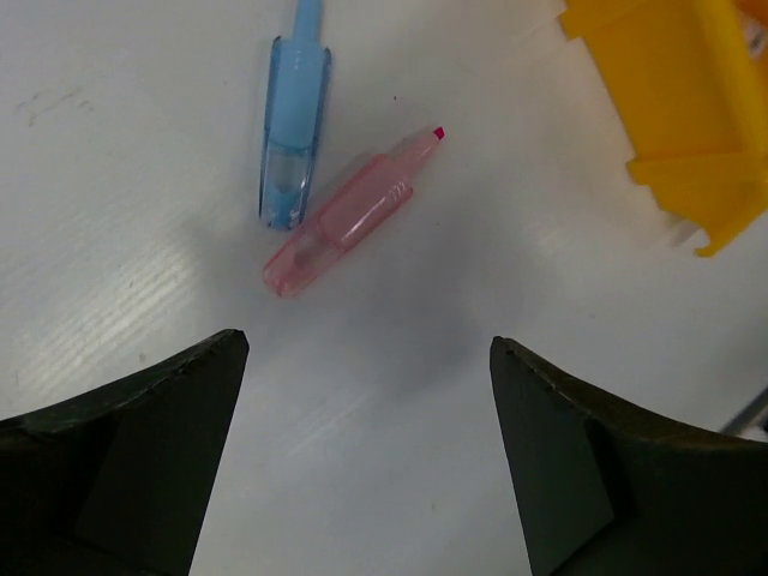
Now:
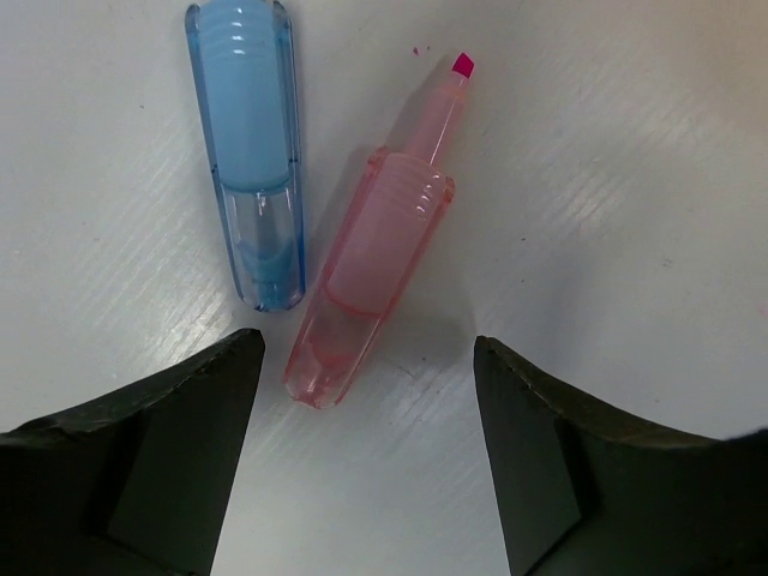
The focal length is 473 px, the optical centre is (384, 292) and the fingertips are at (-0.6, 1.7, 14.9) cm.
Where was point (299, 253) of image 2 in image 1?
[303, 199]
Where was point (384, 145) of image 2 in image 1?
[384, 153]
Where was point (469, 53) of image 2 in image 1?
[444, 128]
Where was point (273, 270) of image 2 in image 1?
[285, 201]
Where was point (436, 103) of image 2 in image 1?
[418, 145]
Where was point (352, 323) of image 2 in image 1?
[324, 248]
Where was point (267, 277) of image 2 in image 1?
[280, 204]
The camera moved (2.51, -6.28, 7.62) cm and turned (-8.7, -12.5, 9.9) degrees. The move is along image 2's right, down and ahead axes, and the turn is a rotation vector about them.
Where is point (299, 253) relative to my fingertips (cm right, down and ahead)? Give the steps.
In image 1: (303, 199)
Lens distortion: small
With the camera's turn undone = (303, 199) rotated by (8.7, 12.5, -9.9) degrees = (384, 131)
Parallax in y = 131 − 253 = -122 px
Pixels from centre = 131 − 292 = -161 px
Depth = (focal length × move down − pixels from centre × move ahead) ÷ parallax = (473 × (-6.28) − (-161) × 7.62) ÷ (-122) = (-2970.44 − (-1226.82)) ÷ (-122) = -1743.62 ÷ (-122) = 14.3 cm
Right of the camera = (x − centre x) × depth ÷ focal length = (299 − 384) × 14.3 ÷ 473 = -2.6 cm
Down from the camera = (y − centre y) × depth ÷ focal length = (253 − 292) × 14.3 ÷ 473 = -1.2 cm
From the fingertips = (right, down, depth) − fingertips = (-2.6, -1.2, 14.3) − (-0.6, 1.7, 14.9) = (-2.0, -2.9, -0.6) cm
Would the fingertips close on that exact spot? no
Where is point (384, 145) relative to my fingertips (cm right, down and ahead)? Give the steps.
In image 1: (384, 153)
Lens distortion: small
With the camera's turn undone = (384, 153) rotated by (8.7, 12.5, -9.9) degrees = (459, 60)
Parallax in y = 60 − 145 = -85 px
Pixels from centre = 60 − 292 = -232 px
Depth = (focal length × move down − pixels from centre × move ahead) ÷ parallax = (473 × (-6.28) − (-232) × 7.62) ÷ (-85) = (-2970.44 − (-1767.84)) ÷ (-85) = -1202.6 ÷ (-85) = 14.1 cm
Right of the camera = (x − centre x) × depth ÷ focal length = (384 − 384) × 14.1 ÷ 473 = 0.0 cm
Down from the camera = (y − centre y) × depth ÷ focal length = (145 − 292) × 14.1 ÷ 473 = -4.4 cm
From the fingertips = (right, down, depth) − fingertips = (0.0, -4.4, 14.1) − (-0.6, 1.7, 14.9) = (0.6, -6.1, -0.8) cm
Would the fingertips close on that exact spot? no
